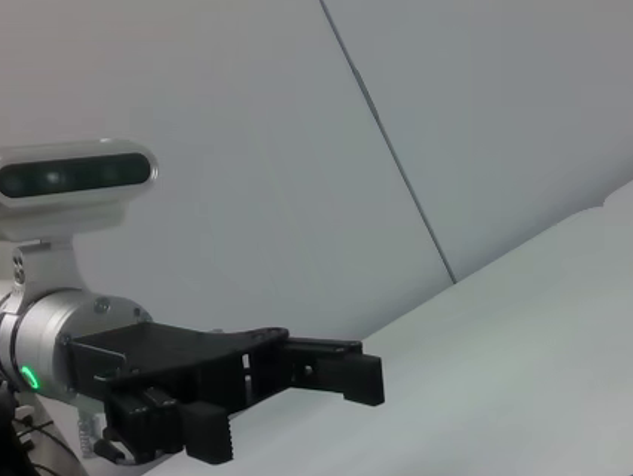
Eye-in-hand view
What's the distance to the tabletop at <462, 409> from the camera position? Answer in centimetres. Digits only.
63.2

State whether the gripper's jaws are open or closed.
The gripper's jaws are open.

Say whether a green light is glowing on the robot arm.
Yes, it is.

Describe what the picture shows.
A black two-jawed gripper on a silver robot arm, with a camera-like bar mounted above it, extends over a plain white surface in front of a pale backdrop with a thin dark line.

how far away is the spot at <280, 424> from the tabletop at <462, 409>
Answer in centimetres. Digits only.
20.1

